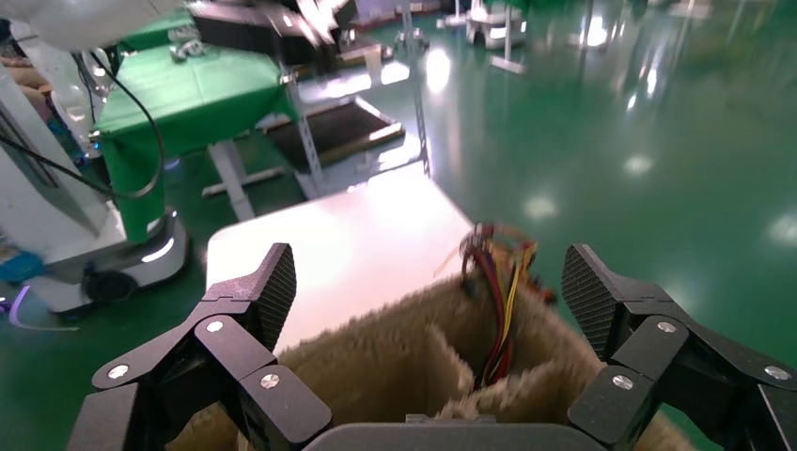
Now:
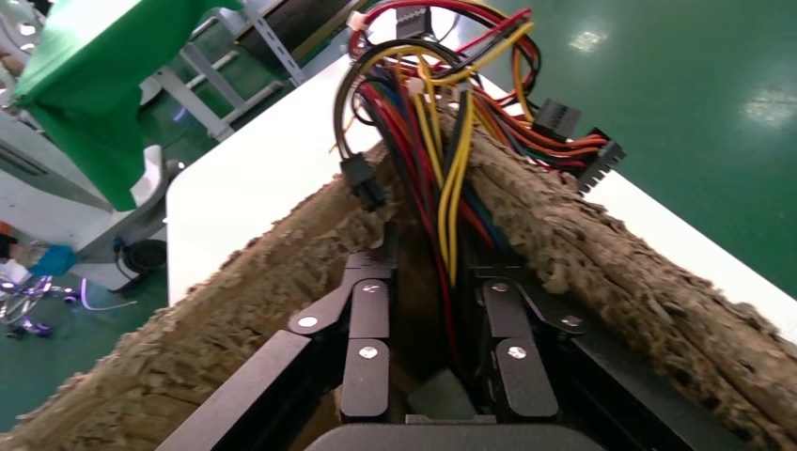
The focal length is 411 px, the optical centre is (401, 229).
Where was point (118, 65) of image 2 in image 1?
[191, 131]
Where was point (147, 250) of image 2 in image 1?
[112, 281]
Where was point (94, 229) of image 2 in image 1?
[72, 248]
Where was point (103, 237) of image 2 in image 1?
[79, 258]
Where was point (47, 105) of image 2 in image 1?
[118, 142]
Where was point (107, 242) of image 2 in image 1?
[79, 264]
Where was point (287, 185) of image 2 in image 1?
[321, 264]
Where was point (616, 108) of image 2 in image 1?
[554, 272]
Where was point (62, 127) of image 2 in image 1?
[121, 161]
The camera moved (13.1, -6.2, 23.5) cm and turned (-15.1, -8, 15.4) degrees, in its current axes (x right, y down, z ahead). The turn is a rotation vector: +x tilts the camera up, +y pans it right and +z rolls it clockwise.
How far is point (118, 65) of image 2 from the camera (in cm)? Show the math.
Match in image 1: (191, 131)
Lens distortion: small
With the camera's turn undone = (191, 131) rotated by (15.1, 8, -15.4) degrees = (212, 74)
Disparity in x = 212 - 118 = 94 px
Pixels from centre = 212 - 401 = -189 px
Depth = (focal length * move right - pixels from centre * move ahead) / disparity = (411 * 13.1 - (-189) * 23.5) / 94 = (5384.1 - (-4441.5)) / 94 = 9825.6 / 94 = 104.5 cm
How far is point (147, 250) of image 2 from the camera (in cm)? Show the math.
Match in image 1: (112, 281)
Lens distortion: small
With the camera's turn undone = (112, 281) rotated by (15.1, 8, -15.4) degrees = (202, 234)
Disparity in x = 202 - 147 = 55 px
Pixels from centre = 202 - 401 = -199 px
Depth = (focal length * move right - pixels from centre * move ahead) / disparity = (411 * 13.1 - (-199) * 23.5) / 55 = (5384.1 - (-4676.5)) / 55 = 10060.6 / 55 = 182.9 cm
